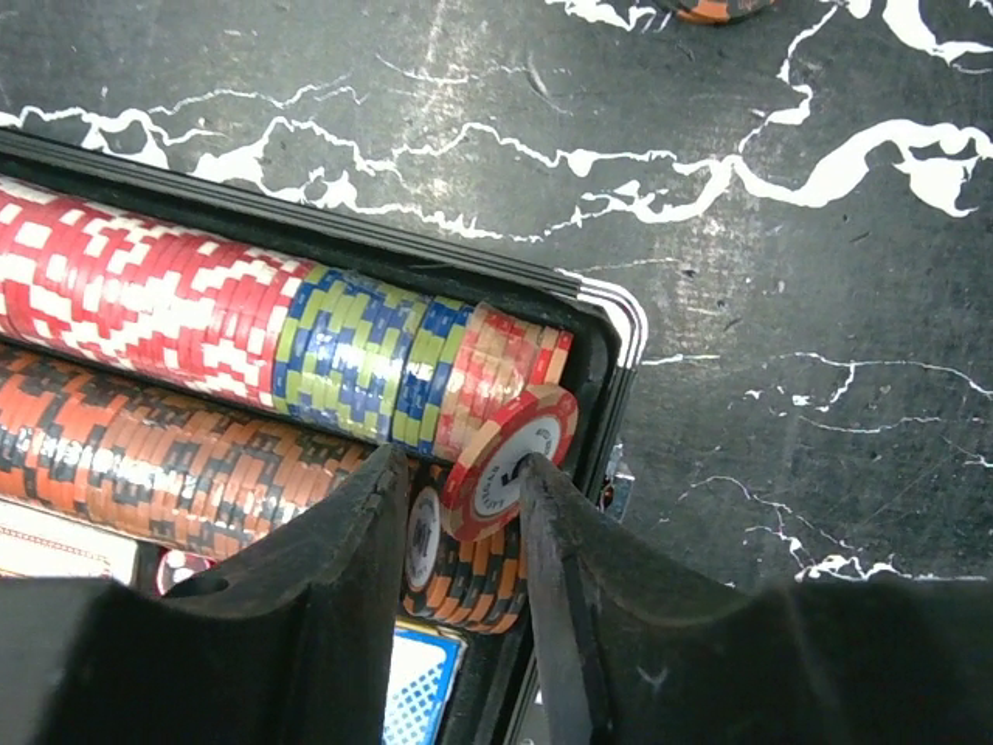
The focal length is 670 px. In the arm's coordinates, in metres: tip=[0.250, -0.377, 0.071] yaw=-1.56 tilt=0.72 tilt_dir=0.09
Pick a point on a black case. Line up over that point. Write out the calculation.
Black case: at (545, 295)
Going straight down, the gripper lands at: (461, 458)
Error right in the image ≈ 0.018 m
Error up in the image ≈ 0.036 m
Image right, in the arm's axes = (cos(yaw), sin(yaw)) = (cos(-1.56), sin(-1.56)) = (0.011, -1.000)
Image up, in the arm's axes = (-sin(yaw), cos(yaw)) = (1.000, 0.011)
Move = error right · image right + error up · image up = 0.018 · (0.011, -1.000) + 0.036 · (1.000, 0.011) = (0.036, -0.018) m
Goal = tip + move = (0.250, -0.377) + (0.036, -0.018) = (0.286, -0.395) m
Length of the move = √(0.036² + (-0.018)²) = 0.040 m
Lined up before moving (within 0.02 m)? 0.040 ≥ 0.02, so no
